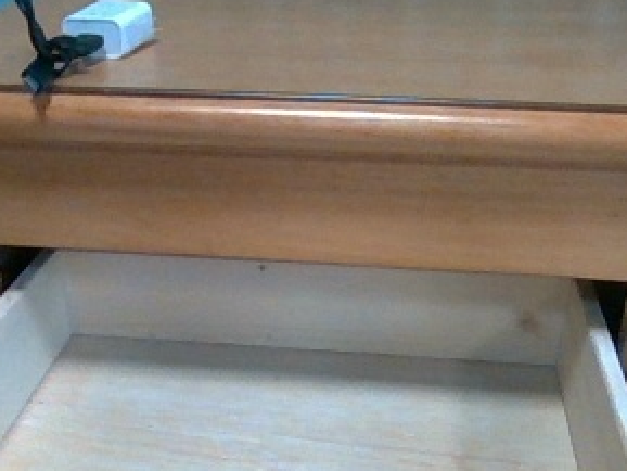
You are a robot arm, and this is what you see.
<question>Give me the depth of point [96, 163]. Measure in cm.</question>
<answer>Approximately 45.3 centimeters</answer>
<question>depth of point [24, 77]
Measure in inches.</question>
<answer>Approximately 17.0 inches</answer>
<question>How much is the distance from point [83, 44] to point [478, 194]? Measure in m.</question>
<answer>Approximately 0.224 meters</answer>
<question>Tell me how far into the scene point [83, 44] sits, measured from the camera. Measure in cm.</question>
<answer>Approximately 47.5 centimeters</answer>
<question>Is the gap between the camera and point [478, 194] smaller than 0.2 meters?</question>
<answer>No</answer>
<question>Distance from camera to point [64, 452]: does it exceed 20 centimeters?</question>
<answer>Yes</answer>
